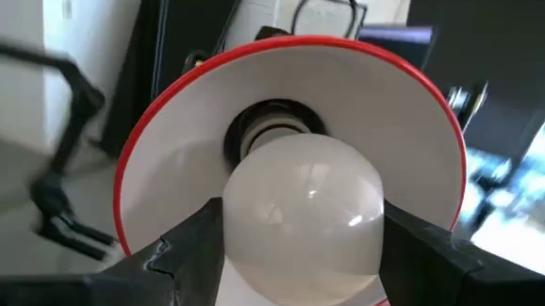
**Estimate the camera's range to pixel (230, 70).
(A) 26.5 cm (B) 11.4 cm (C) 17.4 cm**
(B) 11.4 cm

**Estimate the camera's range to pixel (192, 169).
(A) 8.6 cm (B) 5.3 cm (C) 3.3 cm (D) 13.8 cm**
(D) 13.8 cm

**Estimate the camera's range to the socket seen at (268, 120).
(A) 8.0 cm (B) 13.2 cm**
(B) 13.2 cm

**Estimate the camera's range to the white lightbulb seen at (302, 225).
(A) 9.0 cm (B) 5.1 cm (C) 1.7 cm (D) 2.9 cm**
(A) 9.0 cm

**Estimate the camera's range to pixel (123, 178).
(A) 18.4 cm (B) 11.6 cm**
(B) 11.6 cm

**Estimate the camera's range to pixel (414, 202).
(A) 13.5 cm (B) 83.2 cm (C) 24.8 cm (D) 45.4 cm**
(A) 13.5 cm

